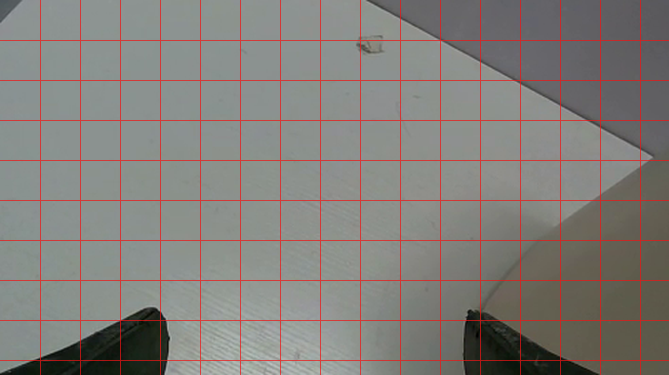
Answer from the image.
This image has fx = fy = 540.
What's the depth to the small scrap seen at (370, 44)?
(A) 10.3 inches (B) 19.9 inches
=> B
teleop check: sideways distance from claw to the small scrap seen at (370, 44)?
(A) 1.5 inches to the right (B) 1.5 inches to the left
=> A
